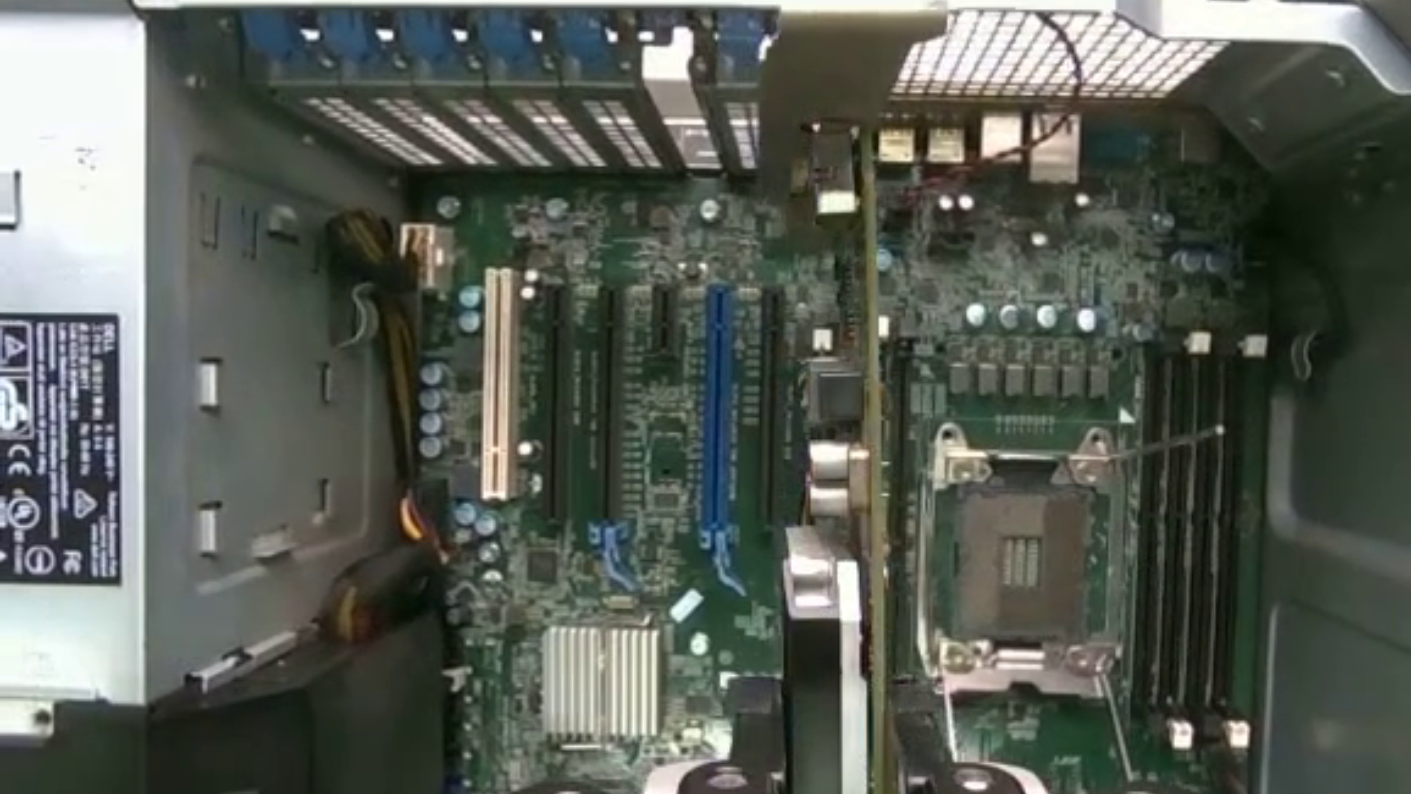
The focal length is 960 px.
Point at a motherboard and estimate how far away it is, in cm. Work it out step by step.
Pixel: (638, 338)
Endpoints: (447, 486), (1259, 450)
Apparent span = √((1259 - 447)² + (486 - 450)²) = 813 px
Real span ≈ 30.8 cm
Distance = focal length × real span / apparent span = 960 × 30.8 / 813 = 36.4 cm
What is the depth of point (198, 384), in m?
0.248
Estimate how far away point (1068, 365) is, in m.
0.361
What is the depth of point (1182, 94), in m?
0.314
